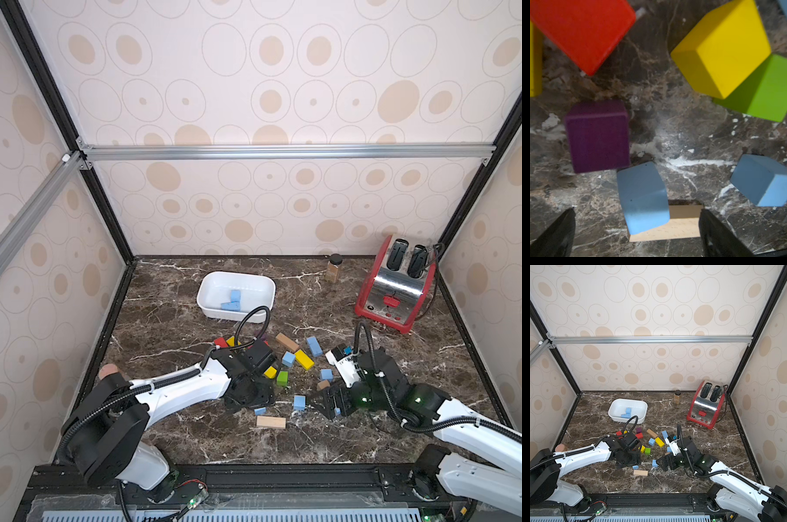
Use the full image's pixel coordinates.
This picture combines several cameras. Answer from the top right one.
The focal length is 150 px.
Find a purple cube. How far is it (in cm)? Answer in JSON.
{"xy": [597, 135], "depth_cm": 7.1}
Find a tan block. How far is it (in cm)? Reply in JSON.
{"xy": [680, 225], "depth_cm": 13.4}
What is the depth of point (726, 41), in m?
0.067
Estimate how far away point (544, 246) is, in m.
0.065
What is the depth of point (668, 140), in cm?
11.5
